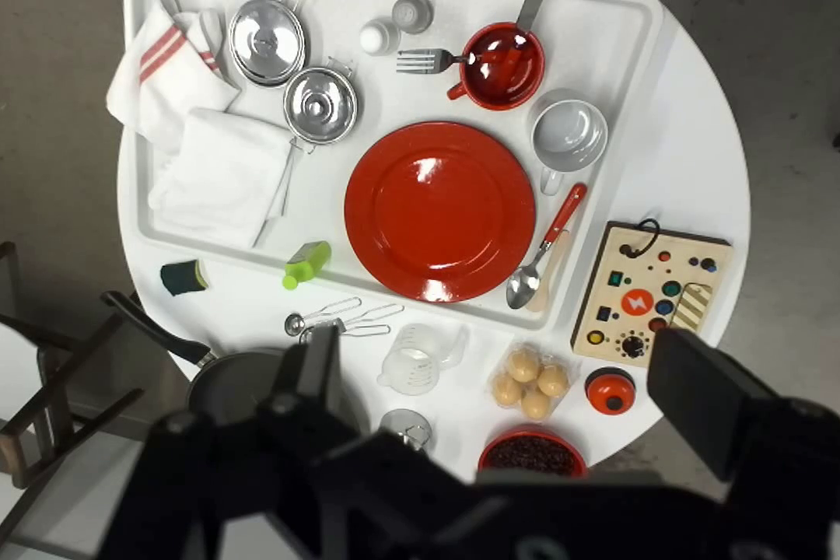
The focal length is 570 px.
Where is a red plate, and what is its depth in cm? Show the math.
Pixel: (439, 210)
Opposite edges: (344, 212), (536, 212)
Size in pixels = 536 - 344 = 192 px
Physical size: about 25.9 cm
Distance = focal length * physical size / size in pixels = 570 * 25.9 / 192 = 76.9 cm
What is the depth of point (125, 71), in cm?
75.3
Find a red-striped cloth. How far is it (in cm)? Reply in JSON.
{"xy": [155, 102], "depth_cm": 75.1}
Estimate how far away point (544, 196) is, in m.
0.742
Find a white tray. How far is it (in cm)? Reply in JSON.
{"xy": [594, 62], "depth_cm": 66.0}
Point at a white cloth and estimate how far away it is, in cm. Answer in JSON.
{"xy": [229, 179], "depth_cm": 79.3}
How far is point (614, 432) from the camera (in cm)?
88.3
